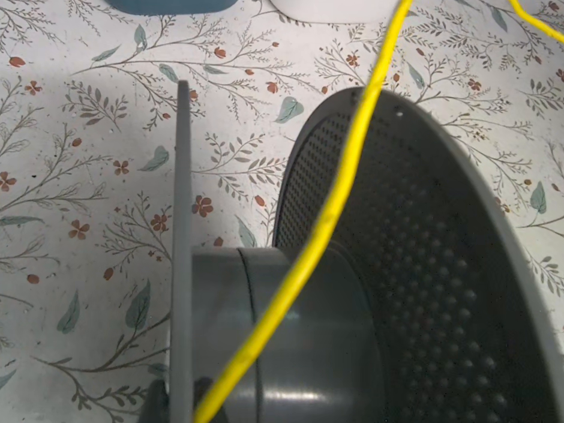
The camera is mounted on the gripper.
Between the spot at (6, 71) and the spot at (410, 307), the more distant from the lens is the spot at (6, 71).
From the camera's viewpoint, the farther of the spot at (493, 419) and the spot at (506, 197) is the spot at (506, 197).
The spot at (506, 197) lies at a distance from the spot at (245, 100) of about 258 mm.
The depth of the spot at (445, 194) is 112 mm.
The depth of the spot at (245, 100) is 352 mm.
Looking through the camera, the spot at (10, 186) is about 249 mm away.
